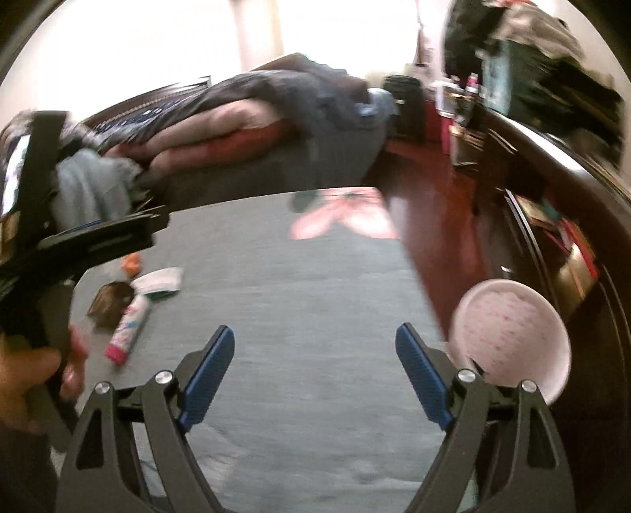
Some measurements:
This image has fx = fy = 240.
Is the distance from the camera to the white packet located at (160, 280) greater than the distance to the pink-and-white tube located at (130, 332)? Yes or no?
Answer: yes
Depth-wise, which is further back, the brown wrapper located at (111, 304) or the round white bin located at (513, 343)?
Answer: My answer is the round white bin.
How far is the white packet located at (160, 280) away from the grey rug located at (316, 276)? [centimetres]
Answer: Somewhere around 19.4 centimetres.
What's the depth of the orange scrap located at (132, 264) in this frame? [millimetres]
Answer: That's 287 millimetres.
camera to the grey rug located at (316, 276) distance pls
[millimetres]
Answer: That's 254 millimetres.
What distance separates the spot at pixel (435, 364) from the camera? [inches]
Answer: Roughly 3.1 inches from the viewpoint.
